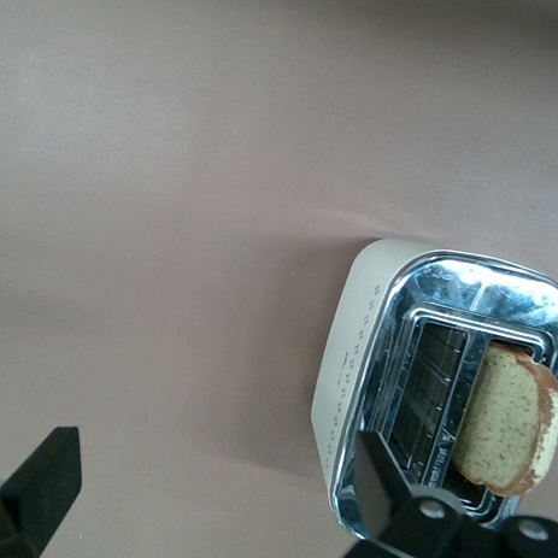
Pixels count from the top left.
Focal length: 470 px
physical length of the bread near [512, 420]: 4.0 inches
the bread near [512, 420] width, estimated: 2.6 inches
